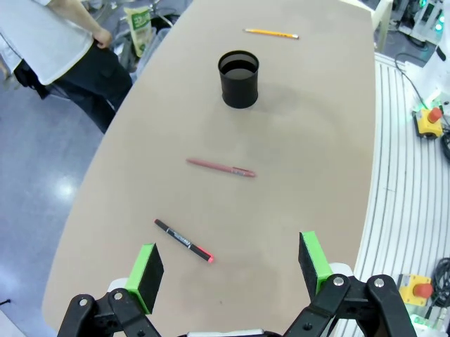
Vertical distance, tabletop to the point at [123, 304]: 37.9cm
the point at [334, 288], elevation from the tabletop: 37.0cm
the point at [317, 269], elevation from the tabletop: 35.5cm
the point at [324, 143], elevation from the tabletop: 0.0cm
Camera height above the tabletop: 47.4cm
